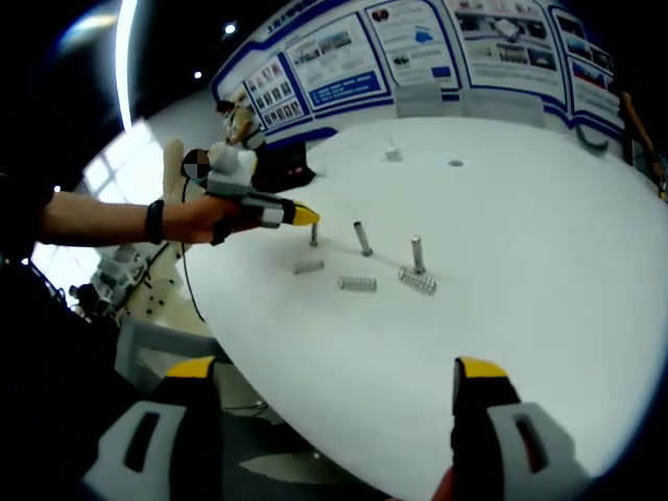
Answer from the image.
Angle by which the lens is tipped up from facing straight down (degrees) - 51°
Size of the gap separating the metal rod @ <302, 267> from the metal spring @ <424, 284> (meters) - 0.123 meters
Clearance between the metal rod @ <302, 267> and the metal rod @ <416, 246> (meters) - 0.140 meters
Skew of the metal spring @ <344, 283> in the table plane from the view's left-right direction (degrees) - 17°
